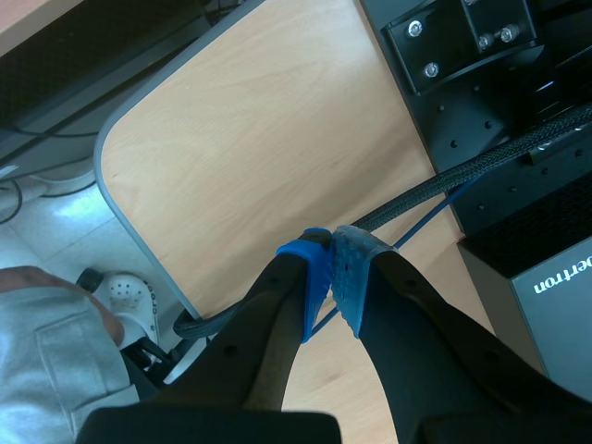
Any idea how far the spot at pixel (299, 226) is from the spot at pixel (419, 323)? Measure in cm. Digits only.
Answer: 22.1
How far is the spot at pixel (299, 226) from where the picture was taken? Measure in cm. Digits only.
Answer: 29.9
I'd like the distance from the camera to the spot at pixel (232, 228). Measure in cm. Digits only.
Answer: 29.5
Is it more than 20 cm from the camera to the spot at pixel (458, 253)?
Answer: yep
